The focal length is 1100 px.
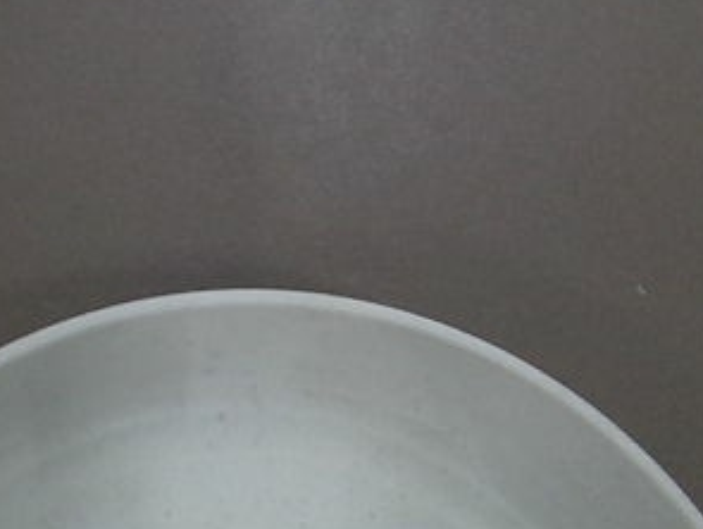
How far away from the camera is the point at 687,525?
0.676ft

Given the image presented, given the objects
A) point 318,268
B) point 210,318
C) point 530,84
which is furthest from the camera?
point 530,84

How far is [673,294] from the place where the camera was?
25.1cm

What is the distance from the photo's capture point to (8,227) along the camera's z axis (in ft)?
0.720

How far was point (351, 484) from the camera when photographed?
0.214m

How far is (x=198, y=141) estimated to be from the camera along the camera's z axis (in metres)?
0.235

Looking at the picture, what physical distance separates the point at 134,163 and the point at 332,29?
0.055m

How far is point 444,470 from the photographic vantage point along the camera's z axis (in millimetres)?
215

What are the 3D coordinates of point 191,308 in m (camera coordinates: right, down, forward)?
(-0.029, 0.008, 0.198)

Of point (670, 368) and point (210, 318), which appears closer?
point (210, 318)

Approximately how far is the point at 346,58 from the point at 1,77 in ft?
0.247

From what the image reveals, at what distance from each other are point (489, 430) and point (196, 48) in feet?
0.336

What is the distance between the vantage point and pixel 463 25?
10.15 inches

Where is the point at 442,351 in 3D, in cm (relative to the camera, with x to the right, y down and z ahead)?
(1.6, 1.6, 20.6)

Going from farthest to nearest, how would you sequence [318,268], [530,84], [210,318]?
[530,84], [318,268], [210,318]

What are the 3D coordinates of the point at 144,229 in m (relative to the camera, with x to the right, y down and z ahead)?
(-0.043, -0.007, 0.226)

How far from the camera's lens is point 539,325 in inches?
9.51

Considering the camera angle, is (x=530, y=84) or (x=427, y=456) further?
(x=530, y=84)

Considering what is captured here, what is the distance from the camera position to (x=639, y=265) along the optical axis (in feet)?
0.824

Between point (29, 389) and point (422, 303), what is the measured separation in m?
0.087

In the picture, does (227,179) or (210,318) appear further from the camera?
(227,179)

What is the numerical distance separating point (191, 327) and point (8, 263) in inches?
1.80

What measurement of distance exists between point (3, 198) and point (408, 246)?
0.281 feet
